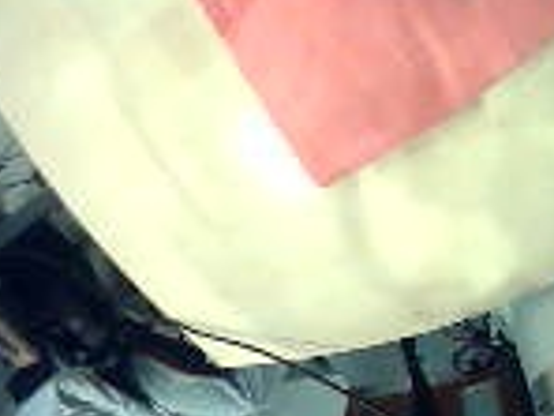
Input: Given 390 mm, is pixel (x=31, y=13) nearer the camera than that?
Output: yep
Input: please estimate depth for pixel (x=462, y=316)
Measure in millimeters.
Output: 253 mm
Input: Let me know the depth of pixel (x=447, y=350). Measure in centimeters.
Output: 54.1 cm
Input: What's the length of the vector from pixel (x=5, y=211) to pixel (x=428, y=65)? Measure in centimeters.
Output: 256.8 cm
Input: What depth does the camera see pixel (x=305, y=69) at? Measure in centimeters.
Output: 14.8 cm
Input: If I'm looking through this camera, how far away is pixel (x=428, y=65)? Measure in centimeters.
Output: 13.2 cm
